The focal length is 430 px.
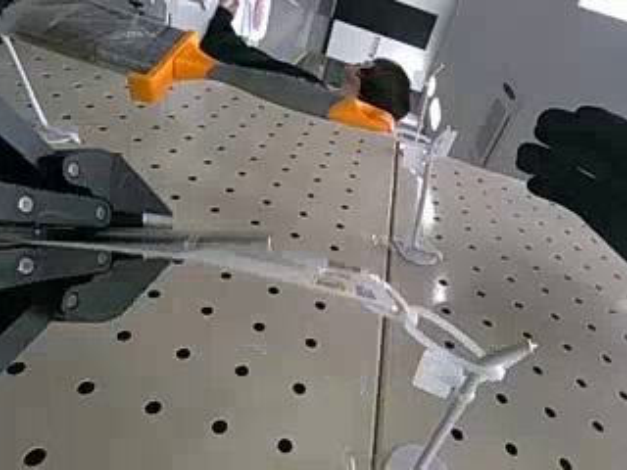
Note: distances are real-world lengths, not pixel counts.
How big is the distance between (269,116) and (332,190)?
0.14 meters

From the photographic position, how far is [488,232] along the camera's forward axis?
379 mm

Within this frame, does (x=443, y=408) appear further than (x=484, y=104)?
No

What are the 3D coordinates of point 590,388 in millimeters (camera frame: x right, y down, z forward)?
(171, 95, 250)

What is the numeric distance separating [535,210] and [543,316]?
7.23 inches

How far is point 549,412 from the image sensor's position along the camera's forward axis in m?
0.23

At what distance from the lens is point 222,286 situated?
0.25 metres

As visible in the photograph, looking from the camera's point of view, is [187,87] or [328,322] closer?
[328,322]

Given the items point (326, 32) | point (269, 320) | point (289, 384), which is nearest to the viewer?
point (289, 384)

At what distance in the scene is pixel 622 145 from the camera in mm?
232

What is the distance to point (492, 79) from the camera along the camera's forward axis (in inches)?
129.48

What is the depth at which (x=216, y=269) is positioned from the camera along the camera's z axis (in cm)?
26.0

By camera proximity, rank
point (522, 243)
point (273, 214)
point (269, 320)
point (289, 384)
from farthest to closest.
point (522, 243) → point (273, 214) → point (269, 320) → point (289, 384)

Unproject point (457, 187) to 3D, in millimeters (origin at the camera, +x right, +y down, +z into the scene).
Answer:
(153, -51, 440)

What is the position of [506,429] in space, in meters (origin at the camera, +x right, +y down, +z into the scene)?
(0.101, 0.102, 0.214)

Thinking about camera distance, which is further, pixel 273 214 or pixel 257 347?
pixel 273 214

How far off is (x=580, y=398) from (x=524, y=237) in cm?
17.7

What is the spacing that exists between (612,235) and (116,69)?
1.103 feet

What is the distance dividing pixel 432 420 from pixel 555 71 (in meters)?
3.66

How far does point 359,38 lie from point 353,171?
3.11 meters

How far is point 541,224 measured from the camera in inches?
16.61

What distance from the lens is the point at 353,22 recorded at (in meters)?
3.10

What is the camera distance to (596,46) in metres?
2.93
